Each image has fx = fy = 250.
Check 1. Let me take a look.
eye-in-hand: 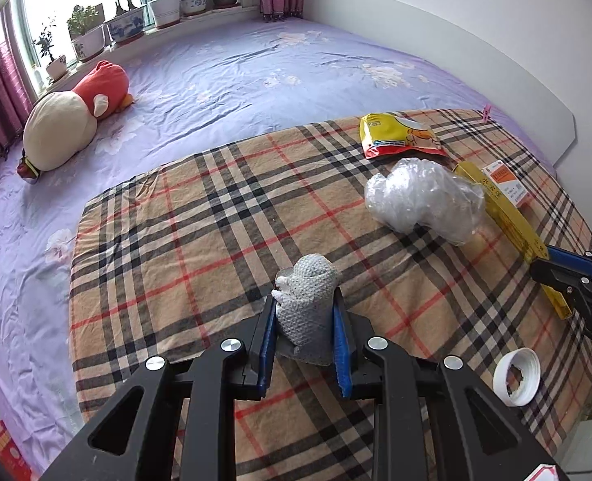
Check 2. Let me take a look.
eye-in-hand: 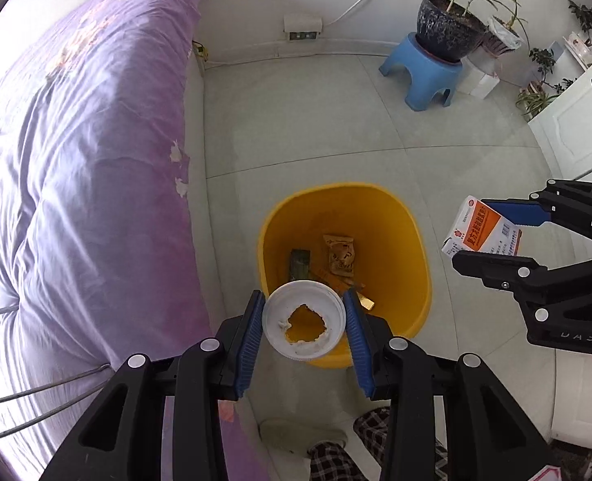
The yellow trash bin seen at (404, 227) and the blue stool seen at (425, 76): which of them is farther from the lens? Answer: The blue stool is the more distant one.
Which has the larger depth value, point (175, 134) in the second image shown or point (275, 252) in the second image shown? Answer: I think point (275, 252) in the second image shown.
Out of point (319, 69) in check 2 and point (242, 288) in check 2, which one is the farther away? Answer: Point (319, 69) in check 2.
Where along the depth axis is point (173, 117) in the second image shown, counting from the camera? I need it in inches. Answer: That's 11.7 inches.
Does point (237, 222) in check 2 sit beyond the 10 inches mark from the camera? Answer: Yes.
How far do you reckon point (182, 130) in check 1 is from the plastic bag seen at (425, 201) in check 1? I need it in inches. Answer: Roughly 26.6 inches in a straight line.
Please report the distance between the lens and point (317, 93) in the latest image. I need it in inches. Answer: It's about 31.0 inches away.
